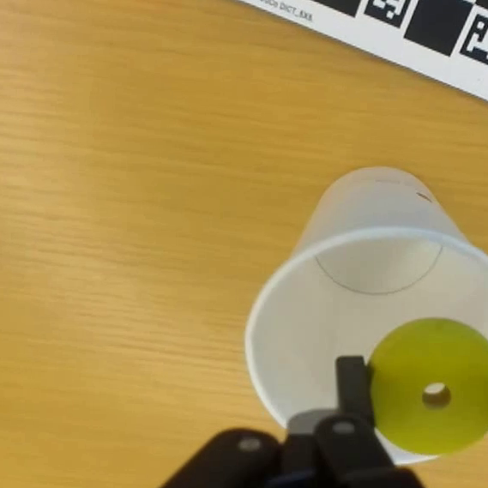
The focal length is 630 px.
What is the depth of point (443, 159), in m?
0.27
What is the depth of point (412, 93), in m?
0.26
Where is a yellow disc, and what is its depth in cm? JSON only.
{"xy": [438, 359], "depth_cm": 16.1}
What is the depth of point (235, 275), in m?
0.30
